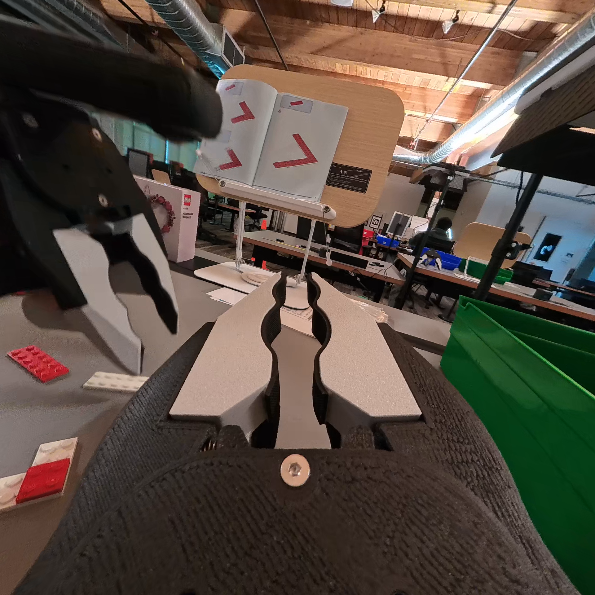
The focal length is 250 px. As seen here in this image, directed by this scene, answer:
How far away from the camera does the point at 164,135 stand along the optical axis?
0.126 meters

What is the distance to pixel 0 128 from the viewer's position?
0.108 metres

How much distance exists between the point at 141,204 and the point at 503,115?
16.565 ft

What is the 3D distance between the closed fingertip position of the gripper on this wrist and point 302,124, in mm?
394

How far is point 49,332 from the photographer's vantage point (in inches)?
9.13

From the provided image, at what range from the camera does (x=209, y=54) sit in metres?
3.427

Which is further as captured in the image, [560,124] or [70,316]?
[560,124]

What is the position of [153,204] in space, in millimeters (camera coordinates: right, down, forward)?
(-272, -177, 473)

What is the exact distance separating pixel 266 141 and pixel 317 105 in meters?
0.103

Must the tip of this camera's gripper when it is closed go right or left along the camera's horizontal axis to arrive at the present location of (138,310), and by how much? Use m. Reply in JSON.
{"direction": "left", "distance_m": 0.194}

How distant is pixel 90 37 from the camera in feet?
14.149

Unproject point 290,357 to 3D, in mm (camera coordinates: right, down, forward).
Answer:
(-8, 68, 287)

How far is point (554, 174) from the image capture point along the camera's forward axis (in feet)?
1.439

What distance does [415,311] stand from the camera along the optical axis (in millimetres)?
3427

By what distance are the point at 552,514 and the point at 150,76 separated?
315 millimetres

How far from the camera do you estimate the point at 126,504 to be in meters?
0.046

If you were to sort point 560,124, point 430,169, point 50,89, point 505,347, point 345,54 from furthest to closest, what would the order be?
1. point 345,54
2. point 430,169
3. point 560,124
4. point 505,347
5. point 50,89

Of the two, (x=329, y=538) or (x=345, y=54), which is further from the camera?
(x=345, y=54)

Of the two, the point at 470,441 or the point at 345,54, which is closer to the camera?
the point at 470,441

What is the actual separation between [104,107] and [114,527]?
0.157 m

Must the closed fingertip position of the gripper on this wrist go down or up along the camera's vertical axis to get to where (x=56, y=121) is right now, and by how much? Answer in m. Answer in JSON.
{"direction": "up", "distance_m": 0.078}

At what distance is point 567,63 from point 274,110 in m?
0.402

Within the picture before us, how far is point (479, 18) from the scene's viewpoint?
2868 millimetres

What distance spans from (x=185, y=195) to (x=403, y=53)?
15.313 feet

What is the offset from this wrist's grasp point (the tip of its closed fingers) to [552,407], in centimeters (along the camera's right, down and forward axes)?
(16.7, 8.5, 1.0)

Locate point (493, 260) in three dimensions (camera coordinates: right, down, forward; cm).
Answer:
(40.0, -7.6, 51.0)

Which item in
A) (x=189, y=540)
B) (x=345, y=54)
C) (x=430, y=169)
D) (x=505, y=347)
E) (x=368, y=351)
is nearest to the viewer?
(x=189, y=540)
